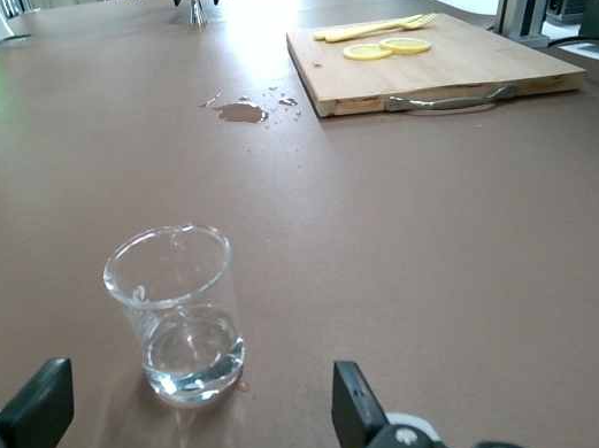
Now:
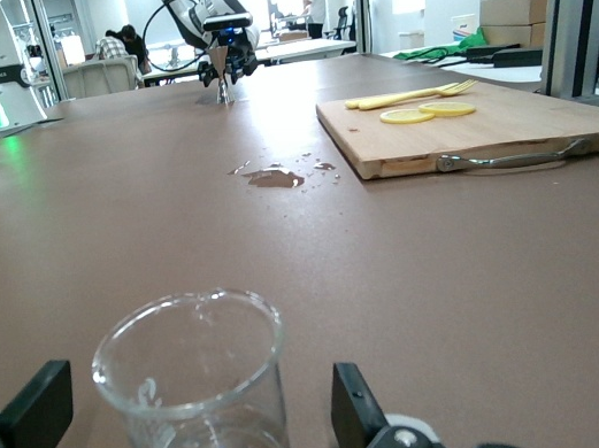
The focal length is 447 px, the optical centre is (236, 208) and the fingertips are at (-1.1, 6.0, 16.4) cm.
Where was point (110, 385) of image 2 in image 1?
[116, 290]
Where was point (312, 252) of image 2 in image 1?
[269, 187]
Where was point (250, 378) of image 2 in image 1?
[209, 282]
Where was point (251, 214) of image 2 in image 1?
[219, 148]
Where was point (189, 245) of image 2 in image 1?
[165, 179]
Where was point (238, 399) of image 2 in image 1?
[202, 297]
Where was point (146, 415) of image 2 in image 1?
[140, 306]
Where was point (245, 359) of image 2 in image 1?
[208, 272]
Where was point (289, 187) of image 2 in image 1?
[254, 122]
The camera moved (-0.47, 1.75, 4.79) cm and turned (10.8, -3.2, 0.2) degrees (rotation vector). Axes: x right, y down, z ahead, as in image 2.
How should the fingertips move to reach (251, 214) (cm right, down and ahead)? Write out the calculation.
Same point in image 1: (219, 148)
Lens distortion: small
Corrected for the turn = (219, 148) rotated by (-10.8, 3.2, -0.2) degrees = (244, 233)
Disparity in y = 233 - 214 = 19 px
Pixels from centre = 233 - 208 = 25 px
Depth = (focal length * move down - pixels from centre * move ahead) / disparity = (447 * 1.75 - 25 * 4.79) / 19 = (782.25 - 119.75) / 19 = 662.5 / 19 = 34.9 cm
Right of the camera = (x - centre x) * depth / focal length = (251 - 236) * 34.9 / 447 = 1.2 cm
Down from the camera = (y - centre y) * depth / focal length = (214 - 208) * 34.9 / 447 = 0.5 cm
From the fingertips = (right, down, depth) - fingertips = (1.2, 0.5, 34.9) - (-1.1, 6.0, 16.4) = (2.3, -5.5, 18.5) cm
Between the fingers? no
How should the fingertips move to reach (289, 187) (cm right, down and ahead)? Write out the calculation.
Same point in image 1: (254, 122)
Lens distortion: small
Corrected for the turn = (254, 122) rotated by (-10.8, 3.2, -0.2) degrees = (278, 207)
Disparity in y = 207 - 187 = 20 px
Pixels from centre = 207 - 208 = -1 px
Depth = (focal length * move down - pixels from centre * move ahead) / disparity = (447 * 1.75 - (-1) * 4.79) / 20 = (782.25 - (-4.79)) / 20 = 787.04 / 20 = 39.4 cm
Right of the camera = (x - centre x) * depth / focal length = (289 - 236) * 39.4 / 447 = 4.7 cm
Down from the camera = (y - centre y) * depth / focal length = (187 - 208) * 39.4 / 447 = -1.9 cm
From the fingertips = (right, down, depth) - fingertips = (4.7, -1.9, 39.4) - (-1.1, 6.0, 16.4) = (5.8, -7.9, 23.0) cm
Between the fingers? no
